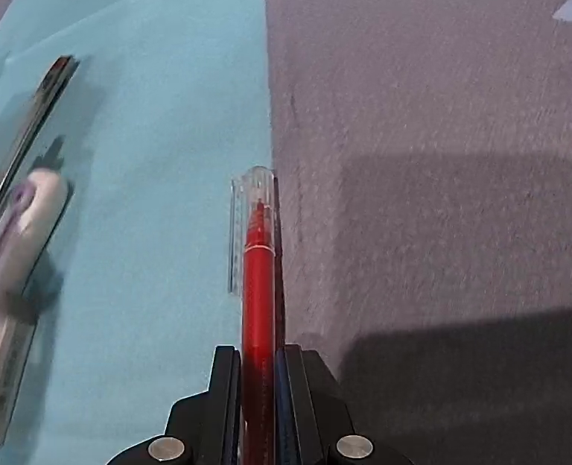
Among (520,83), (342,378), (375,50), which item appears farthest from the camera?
(375,50)

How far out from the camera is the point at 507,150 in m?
0.139

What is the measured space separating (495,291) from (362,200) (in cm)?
5.1

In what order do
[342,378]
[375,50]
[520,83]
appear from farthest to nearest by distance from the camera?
1. [375,50]
2. [520,83]
3. [342,378]

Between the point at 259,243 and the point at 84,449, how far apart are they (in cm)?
9.6

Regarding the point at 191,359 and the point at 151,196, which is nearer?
the point at 191,359

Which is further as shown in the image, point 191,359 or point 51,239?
point 51,239

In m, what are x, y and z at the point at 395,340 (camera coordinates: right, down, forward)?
(0.031, 0.030, 0.126)

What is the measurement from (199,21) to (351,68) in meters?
0.093

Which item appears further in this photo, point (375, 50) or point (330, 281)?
point (375, 50)

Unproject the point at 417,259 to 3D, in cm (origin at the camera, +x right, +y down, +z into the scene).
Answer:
(3.9, 0.8, 13.4)

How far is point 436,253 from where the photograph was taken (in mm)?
133

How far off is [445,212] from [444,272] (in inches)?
0.76

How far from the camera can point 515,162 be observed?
13.6cm

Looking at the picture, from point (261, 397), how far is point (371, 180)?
0.078 meters

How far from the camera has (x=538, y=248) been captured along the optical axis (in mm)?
123

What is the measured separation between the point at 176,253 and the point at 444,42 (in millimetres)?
131

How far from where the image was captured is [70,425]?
0.143 meters

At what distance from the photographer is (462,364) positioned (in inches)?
4.62

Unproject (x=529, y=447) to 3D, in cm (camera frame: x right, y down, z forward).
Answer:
(6.7, 5.7, 10.2)

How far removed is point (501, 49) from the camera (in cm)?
15.5

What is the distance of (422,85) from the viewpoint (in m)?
0.159

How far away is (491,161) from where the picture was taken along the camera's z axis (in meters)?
0.139
